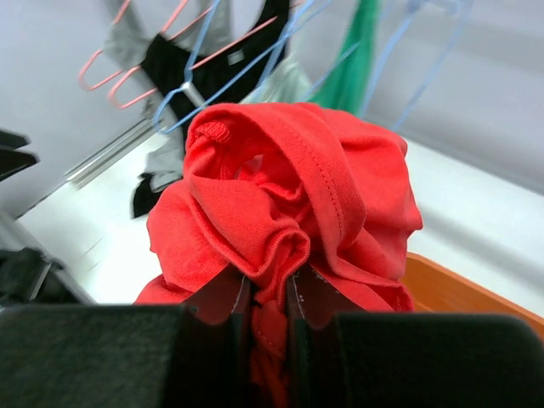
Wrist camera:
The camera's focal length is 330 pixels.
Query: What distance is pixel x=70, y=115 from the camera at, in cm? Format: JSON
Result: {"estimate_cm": 76.6}
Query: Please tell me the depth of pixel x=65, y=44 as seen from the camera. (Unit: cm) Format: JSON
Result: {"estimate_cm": 68.5}
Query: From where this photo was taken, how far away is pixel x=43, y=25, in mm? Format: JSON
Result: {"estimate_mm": 638}
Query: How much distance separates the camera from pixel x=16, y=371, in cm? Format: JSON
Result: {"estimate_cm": 3.1}
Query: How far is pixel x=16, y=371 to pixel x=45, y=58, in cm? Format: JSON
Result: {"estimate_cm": 84.0}
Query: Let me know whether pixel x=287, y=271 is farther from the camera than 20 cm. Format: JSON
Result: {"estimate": false}
